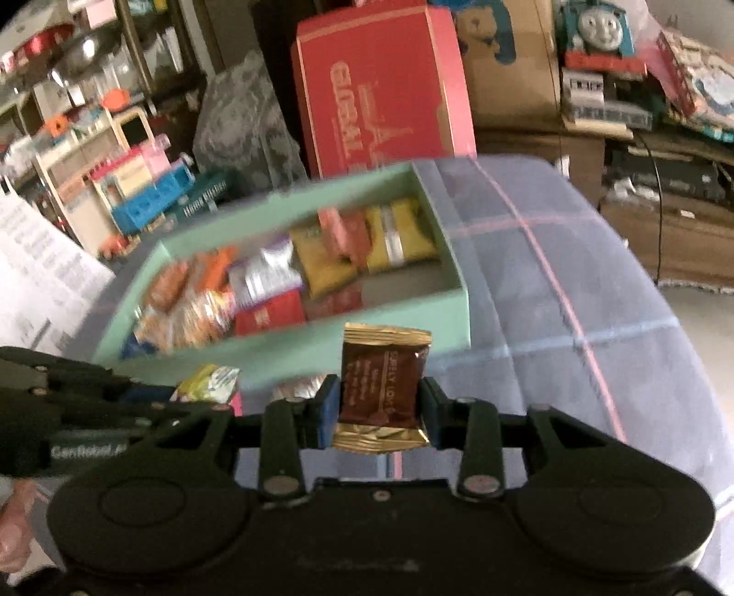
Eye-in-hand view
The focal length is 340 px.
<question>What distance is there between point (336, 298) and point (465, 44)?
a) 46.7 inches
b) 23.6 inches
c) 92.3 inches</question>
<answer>b</answer>
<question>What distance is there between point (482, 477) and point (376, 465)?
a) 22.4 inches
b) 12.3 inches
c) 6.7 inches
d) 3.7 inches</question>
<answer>c</answer>
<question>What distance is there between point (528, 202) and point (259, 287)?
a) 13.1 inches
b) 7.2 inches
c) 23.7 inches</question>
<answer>a</answer>
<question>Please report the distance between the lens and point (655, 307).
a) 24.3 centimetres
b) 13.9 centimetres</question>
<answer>a</answer>
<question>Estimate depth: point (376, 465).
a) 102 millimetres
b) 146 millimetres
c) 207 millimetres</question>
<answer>c</answer>
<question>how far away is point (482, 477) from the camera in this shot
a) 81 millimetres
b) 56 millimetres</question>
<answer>b</answer>
